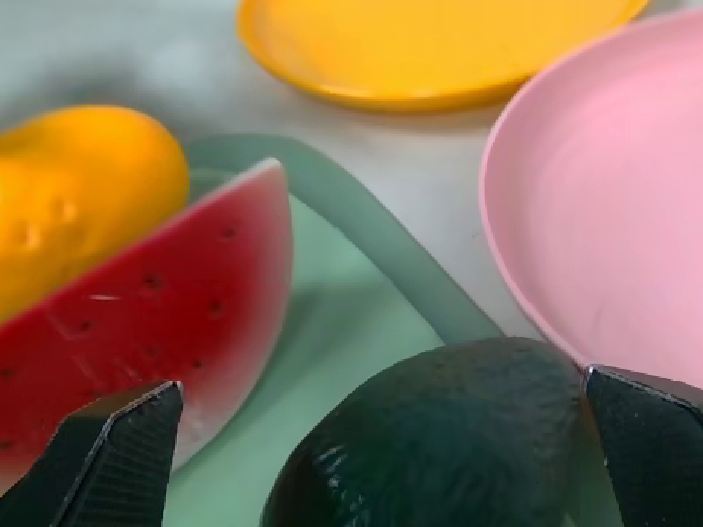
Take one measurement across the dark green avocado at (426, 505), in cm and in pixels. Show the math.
True size ≈ 5.2 cm
Edges: (274, 486), (561, 523)
Apparent size = √((561 - 274)² + (523 - 486)²) = 289 px
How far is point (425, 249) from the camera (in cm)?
20.6
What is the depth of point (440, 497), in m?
0.10
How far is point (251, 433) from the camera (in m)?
0.18
